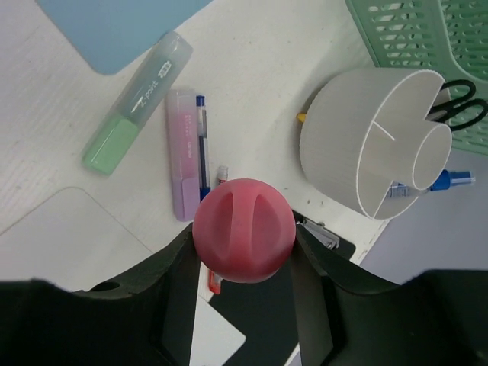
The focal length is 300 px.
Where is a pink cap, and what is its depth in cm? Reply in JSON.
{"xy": [245, 229], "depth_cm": 10.8}
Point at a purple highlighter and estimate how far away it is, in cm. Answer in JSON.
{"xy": [180, 101], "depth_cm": 23.7}
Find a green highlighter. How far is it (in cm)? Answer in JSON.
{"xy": [170, 55], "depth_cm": 22.0}
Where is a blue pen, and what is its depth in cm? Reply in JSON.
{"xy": [200, 99], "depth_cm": 24.9}
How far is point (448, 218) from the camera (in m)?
0.464
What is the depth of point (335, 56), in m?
0.321
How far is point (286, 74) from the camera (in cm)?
29.5
